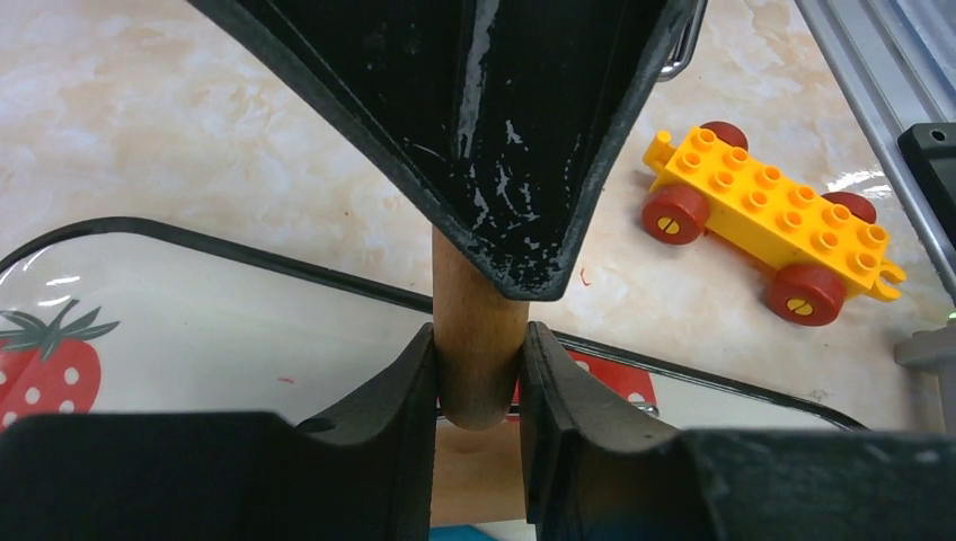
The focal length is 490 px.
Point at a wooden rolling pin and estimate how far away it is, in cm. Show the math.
Location: (479, 320)
Edges: (434, 329), (524, 329)
Size in pixels = 524 − 434 = 90 px
Actual size ≈ 2.2 cm
Distance from the camera = focal length × actual size / size in pixels = 490 × 2.2 / 90 = 12.0 cm
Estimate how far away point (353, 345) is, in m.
0.19
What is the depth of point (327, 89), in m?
0.06
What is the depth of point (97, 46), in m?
0.25
